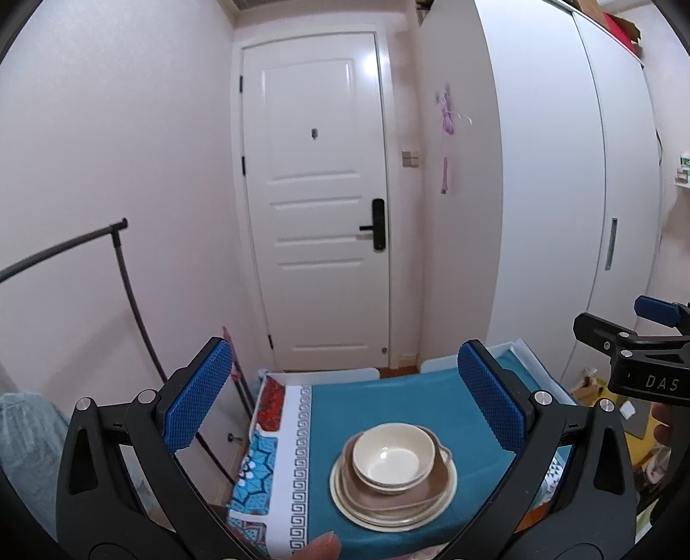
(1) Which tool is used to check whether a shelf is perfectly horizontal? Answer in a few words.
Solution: A spirit level
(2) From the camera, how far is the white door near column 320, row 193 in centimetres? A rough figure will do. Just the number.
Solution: 141
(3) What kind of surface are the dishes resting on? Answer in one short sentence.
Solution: They are resting on a table covered with a teal cloth that has a patterned border.
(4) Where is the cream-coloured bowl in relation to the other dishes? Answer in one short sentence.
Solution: The cream bowl is on top of the stack of dishes.
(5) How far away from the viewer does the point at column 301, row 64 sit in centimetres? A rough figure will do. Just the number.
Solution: 112
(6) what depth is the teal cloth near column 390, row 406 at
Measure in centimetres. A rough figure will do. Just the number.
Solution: 54
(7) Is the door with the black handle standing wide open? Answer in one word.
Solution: No
